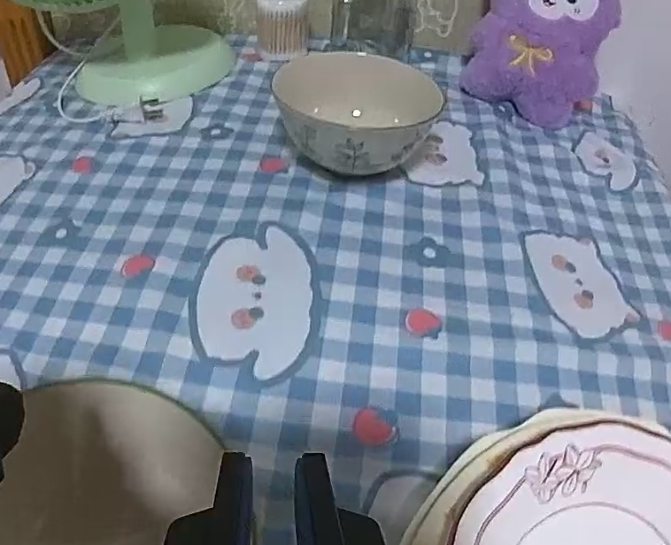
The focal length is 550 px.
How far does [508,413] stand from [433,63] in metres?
0.429

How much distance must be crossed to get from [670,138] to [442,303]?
521mm

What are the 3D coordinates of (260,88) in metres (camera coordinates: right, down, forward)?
(-0.070, -0.183, 0.516)

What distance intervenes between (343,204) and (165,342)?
16.7 centimetres

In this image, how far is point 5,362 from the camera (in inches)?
11.16

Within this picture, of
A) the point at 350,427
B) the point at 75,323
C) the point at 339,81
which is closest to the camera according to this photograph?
the point at 350,427

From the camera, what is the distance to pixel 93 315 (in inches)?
12.32

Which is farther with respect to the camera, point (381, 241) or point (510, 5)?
point (510, 5)

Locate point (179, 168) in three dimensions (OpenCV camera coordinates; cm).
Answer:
(-12.3, -8.5, 42.0)

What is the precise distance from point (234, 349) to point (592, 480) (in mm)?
205

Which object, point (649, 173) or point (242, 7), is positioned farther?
point (242, 7)

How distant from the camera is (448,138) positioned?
47.2cm

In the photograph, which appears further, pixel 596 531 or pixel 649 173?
pixel 649 173

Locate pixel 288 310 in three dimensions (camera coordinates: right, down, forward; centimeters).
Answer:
(-2.8, 2.3, 32.8)

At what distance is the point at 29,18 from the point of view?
0.557 metres

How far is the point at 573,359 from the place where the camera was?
0.317 metres

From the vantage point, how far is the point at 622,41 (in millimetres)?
547

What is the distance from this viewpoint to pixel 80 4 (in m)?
0.408

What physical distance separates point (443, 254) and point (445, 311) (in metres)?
0.053

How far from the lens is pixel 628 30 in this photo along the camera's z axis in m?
0.536

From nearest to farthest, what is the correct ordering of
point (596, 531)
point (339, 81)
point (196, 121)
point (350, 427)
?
point (596, 531), point (350, 427), point (339, 81), point (196, 121)

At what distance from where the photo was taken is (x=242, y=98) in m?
0.500

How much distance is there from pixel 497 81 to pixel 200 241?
1.117ft
